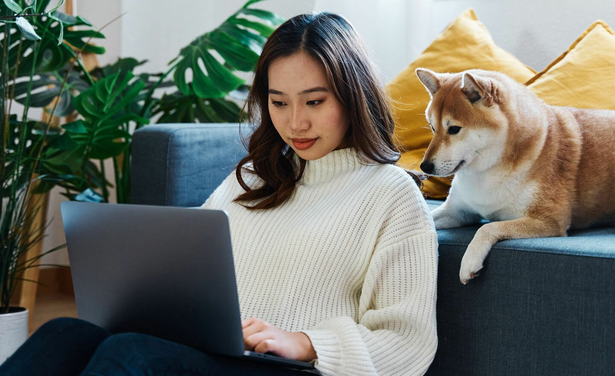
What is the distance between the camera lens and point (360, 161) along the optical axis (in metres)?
1.19

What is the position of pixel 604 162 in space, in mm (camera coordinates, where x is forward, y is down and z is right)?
(1168, -50, 585)

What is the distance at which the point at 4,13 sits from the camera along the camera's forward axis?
1795 mm

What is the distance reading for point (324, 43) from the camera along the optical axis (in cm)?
113

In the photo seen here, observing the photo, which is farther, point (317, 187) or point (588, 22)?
point (588, 22)

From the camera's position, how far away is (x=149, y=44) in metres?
2.85

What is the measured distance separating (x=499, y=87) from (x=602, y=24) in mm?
726

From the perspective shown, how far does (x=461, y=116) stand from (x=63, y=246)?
1.39 metres

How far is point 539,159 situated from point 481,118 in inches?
5.6

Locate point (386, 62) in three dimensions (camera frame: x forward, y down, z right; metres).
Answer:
(2.52, -0.53, 0.34)

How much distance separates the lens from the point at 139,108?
2395mm

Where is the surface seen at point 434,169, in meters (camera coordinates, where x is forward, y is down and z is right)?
(1.14, -0.03, 0.25)

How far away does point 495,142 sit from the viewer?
1.13 metres

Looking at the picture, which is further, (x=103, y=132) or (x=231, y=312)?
(x=103, y=132)

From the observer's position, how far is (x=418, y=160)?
1.73 meters

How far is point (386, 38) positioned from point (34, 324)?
183cm

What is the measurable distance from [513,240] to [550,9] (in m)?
1.33

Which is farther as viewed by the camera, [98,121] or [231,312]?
[98,121]

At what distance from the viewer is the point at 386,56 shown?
2.51 meters

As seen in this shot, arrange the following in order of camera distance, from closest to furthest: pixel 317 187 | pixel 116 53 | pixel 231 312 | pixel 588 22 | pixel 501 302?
pixel 231 312 < pixel 501 302 < pixel 317 187 < pixel 588 22 < pixel 116 53

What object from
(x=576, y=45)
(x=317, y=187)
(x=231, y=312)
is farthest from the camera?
(x=576, y=45)

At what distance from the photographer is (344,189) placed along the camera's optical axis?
1.15 meters

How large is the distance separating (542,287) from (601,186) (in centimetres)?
32
